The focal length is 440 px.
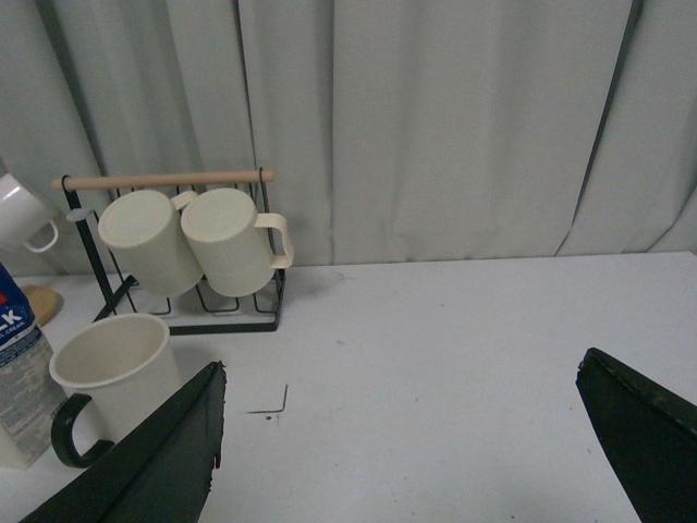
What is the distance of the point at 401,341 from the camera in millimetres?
504

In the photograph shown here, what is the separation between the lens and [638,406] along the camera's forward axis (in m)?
0.08

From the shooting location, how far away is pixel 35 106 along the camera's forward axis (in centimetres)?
48.8

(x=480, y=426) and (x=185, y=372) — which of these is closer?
(x=480, y=426)

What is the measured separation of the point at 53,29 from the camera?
46.2cm

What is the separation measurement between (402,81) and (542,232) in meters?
0.30

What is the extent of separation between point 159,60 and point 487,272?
497mm

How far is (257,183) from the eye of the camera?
0.50 m

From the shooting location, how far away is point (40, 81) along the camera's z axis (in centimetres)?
47.4

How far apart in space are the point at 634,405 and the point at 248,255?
0.40 meters

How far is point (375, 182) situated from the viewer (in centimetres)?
56.6

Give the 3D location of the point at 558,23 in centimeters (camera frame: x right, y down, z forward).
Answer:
(22.5, -26.2, 46.2)

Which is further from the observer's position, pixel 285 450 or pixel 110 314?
pixel 110 314

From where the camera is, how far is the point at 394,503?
1.106 ft

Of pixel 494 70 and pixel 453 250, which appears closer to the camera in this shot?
pixel 494 70

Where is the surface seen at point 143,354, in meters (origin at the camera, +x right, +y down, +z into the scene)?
(-0.196, 0.084, 0.411)

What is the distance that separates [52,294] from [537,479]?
617 millimetres
